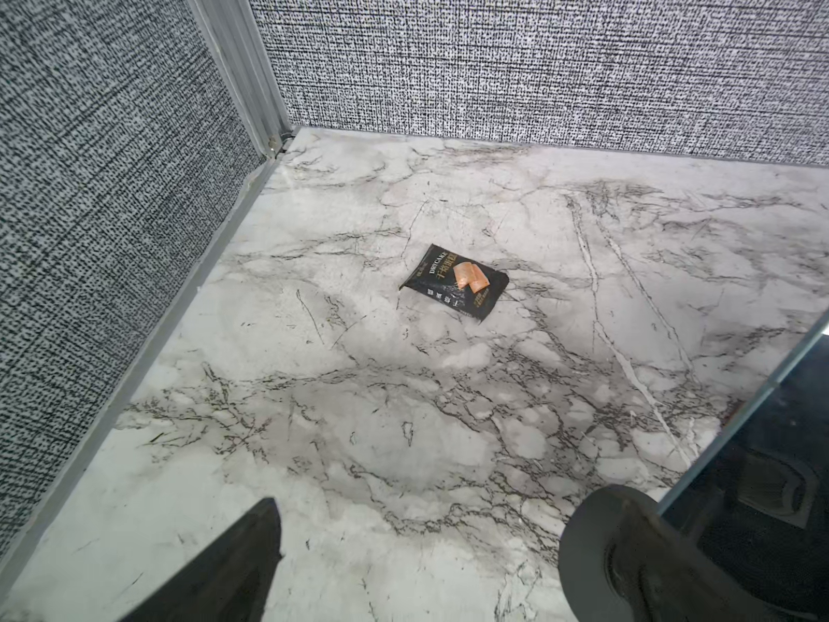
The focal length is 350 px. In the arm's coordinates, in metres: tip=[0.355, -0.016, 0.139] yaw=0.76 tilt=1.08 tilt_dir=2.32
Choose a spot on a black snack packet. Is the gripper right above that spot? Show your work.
Black snack packet: at (433, 277)
Where the gripper would land: (440, 547)
Gap right in the image ≈ -0.005 m
Gap up in the image ≈ 0.173 m
Image right, in the arm's axes = (cos(yaw), sin(yaw)) = (cos(0.76), sin(0.76)) = (0.725, 0.689)
Image up, in the arm's axes = (-sin(yaw), cos(yaw)) = (-0.689, 0.725)
Move = gap right * image right + gap up * image up = -0.005 * (0.725, 0.689) + 0.173 * (-0.689, 0.725) = (-0.123, 0.122) m
Target = tip + move = (0.355, -0.016) + (-0.123, 0.122) = (0.232, 0.106) m
Distance to move = sqrt((-0.123)^2 + 0.122^2) = 0.173 m
Lined up (within 0.02 m)? 0.173 >= 0.02, so no
